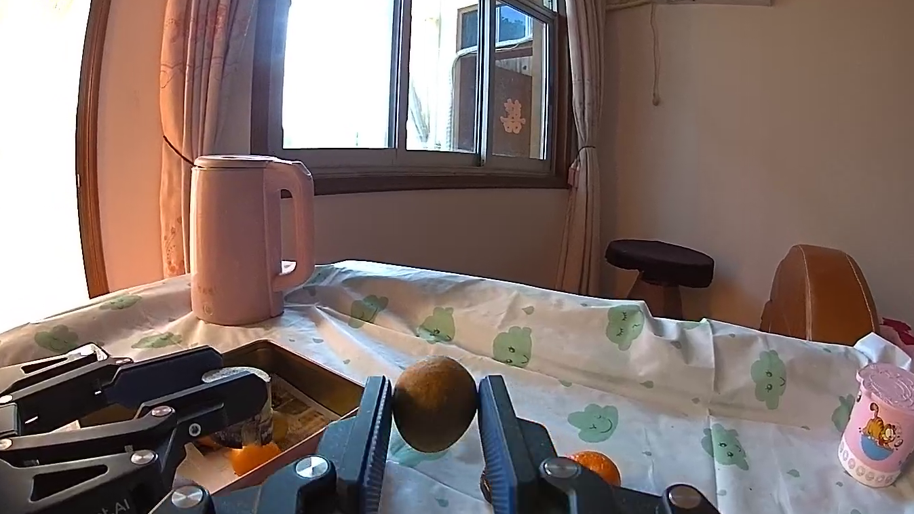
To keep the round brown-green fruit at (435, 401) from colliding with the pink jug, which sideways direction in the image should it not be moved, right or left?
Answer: left
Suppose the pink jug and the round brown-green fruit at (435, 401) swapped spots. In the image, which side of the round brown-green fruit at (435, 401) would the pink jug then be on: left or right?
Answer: right
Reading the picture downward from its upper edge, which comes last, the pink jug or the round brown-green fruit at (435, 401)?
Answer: the round brown-green fruit
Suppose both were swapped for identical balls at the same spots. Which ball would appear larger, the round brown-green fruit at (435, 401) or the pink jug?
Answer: the round brown-green fruit
